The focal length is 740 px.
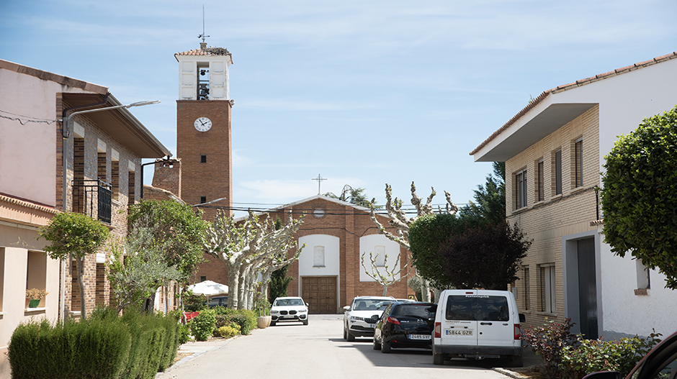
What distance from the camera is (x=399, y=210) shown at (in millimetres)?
34000

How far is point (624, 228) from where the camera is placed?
8.58m

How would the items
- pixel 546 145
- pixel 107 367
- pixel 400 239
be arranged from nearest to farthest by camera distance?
pixel 107 367, pixel 546 145, pixel 400 239

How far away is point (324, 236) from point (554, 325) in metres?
49.0

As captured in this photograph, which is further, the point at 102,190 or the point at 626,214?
the point at 102,190

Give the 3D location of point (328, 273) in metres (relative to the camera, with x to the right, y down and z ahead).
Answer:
(-0.82, 7.14, 62.34)

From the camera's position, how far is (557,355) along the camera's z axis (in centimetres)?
1331

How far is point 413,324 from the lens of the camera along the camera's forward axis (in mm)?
19688

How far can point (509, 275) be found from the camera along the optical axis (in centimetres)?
2239

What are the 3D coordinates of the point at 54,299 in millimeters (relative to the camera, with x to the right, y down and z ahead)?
(-6343, 2460, 16438)

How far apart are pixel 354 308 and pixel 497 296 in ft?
38.5

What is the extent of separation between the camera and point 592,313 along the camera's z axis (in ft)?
62.1

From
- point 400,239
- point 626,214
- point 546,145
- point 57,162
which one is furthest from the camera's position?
point 400,239

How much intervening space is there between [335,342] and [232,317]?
699 cm

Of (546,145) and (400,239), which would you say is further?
(400,239)

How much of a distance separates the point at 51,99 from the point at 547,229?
45.9 feet

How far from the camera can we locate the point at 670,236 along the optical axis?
812 cm

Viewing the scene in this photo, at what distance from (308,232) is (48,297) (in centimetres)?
4674

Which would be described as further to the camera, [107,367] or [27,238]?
[27,238]

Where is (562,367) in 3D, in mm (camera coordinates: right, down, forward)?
(3797, 3020, 12500)

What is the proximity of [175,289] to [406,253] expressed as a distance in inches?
1327

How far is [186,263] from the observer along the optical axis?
22.5 metres

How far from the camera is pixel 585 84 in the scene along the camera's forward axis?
17.4 metres
